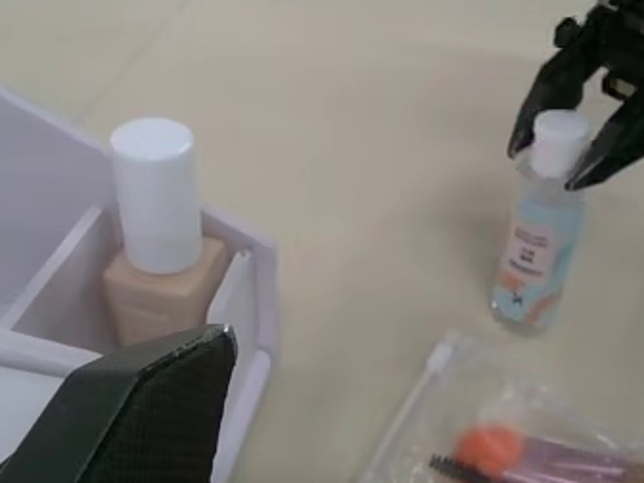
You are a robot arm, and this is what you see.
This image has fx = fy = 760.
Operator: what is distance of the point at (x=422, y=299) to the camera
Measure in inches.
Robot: 14.3
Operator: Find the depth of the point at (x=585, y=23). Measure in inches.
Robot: 12.9
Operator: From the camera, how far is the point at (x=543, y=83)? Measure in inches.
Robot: 12.9
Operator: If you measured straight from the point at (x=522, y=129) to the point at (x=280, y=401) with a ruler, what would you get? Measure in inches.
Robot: 6.1
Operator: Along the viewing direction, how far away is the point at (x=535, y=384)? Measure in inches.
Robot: 12.6
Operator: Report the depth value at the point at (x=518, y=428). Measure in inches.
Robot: 11.9
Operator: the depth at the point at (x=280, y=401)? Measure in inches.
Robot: 12.4
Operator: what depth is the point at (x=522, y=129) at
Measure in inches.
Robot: 12.7
